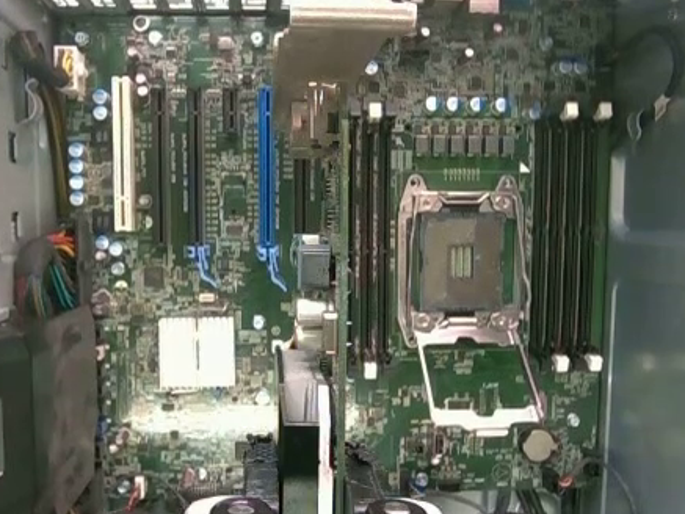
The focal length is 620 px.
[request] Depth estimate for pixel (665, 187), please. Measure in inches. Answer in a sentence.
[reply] Pixel (665, 187) has a depth from the camera of 13.7 in.
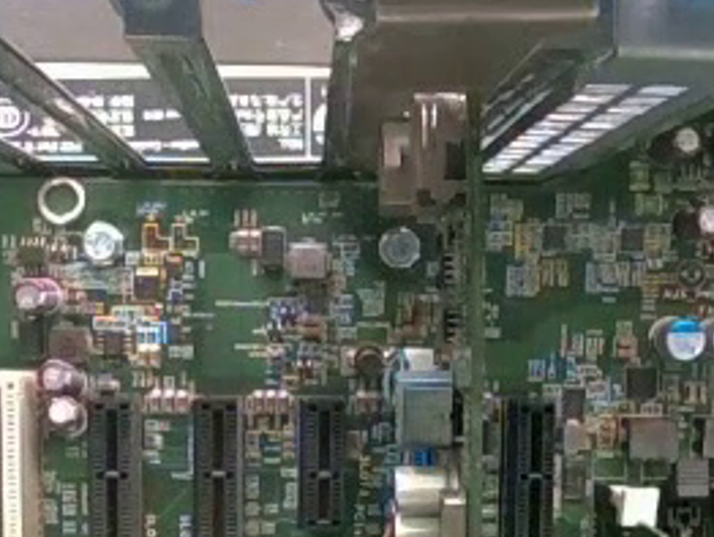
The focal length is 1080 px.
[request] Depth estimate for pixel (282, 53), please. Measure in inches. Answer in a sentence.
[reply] Pixel (282, 53) has a depth from the camera of 4.7 in.
